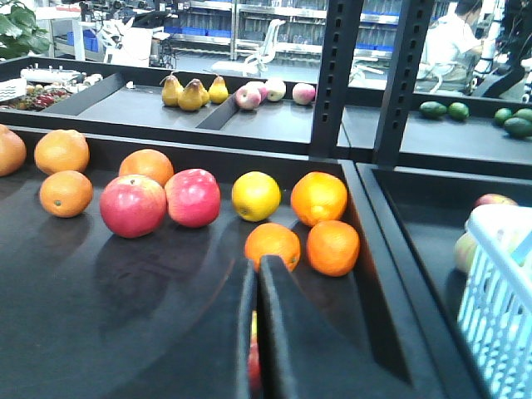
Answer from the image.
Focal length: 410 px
In an unmirrored copy of the camera image, which side of the lemon would the leafy green plant appear on: right or left?
A: left
B: right
Answer: A
Would the apple lead if the apple and the leafy green plant got reeled in toward the camera together?
A: yes
B: no
Answer: A
Suppose one were moved onto the camera's line of sight to the other, both keeping their distances. Which of the leafy green plant or the apple would be blocked?
A: the apple
B: the leafy green plant
Answer: B
With scissors working down from the picture's top, which of the leafy green plant or the apple do they reach first?
A: the leafy green plant
B: the apple
Answer: A
If a bug swapped left and right in a detector, which object would it wrongly call the right one, the leafy green plant or the apple?
A: the leafy green plant
B: the apple
Answer: A
Viewed in portrait after a clockwise quarter-turn, does the apple lie toward the top or bottom?
A: bottom
B: top
Answer: B
